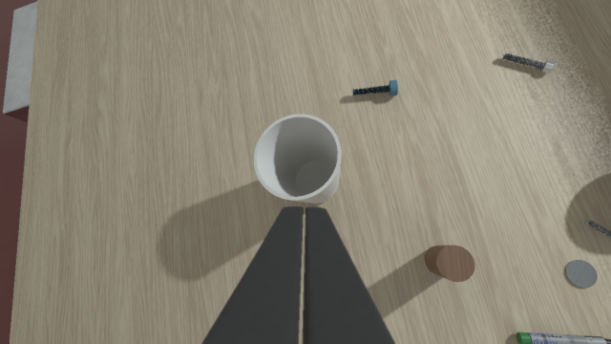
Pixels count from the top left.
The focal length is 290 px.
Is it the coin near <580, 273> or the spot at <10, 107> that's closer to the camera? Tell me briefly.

Looks like the coin near <580, 273>.

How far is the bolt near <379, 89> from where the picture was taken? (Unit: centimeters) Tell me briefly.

36.3 centimetres.

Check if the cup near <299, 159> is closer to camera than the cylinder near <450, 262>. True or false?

False.

